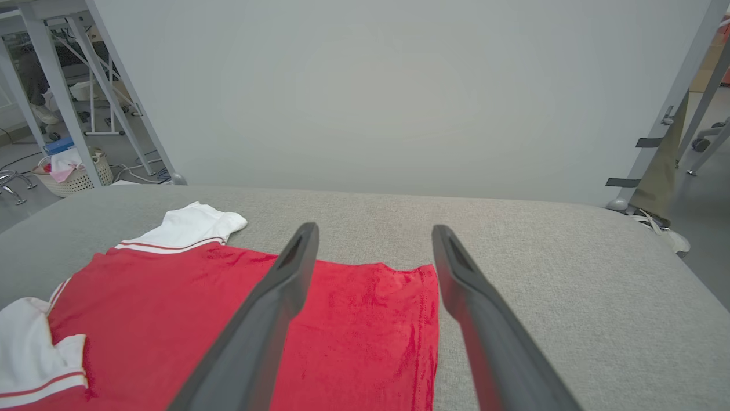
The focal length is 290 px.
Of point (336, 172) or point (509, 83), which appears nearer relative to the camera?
point (509, 83)

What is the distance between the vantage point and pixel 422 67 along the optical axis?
1.820 feet

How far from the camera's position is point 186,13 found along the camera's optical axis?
583 millimetres

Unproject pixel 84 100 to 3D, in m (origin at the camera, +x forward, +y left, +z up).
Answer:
(2.340, 2.429, 0.913)

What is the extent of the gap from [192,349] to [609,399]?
362mm

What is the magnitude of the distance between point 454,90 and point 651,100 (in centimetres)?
36.3

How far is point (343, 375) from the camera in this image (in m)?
0.239

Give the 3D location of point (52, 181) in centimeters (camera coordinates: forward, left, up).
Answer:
(129.9, 151.4, 11.4)

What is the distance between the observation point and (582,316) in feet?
0.901

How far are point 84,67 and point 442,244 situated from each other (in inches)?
124.95

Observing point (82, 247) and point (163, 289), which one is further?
point (82, 247)

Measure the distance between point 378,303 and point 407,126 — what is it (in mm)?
446

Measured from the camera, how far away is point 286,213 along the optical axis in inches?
17.49

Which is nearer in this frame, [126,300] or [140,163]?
[126,300]

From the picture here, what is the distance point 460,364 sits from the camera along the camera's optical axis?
0.243m

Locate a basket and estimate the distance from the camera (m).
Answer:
(75, 177), 1.288 m

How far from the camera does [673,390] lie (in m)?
0.214

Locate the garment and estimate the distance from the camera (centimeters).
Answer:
(353, 323), 27.6 centimeters

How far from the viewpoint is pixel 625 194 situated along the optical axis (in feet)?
2.080
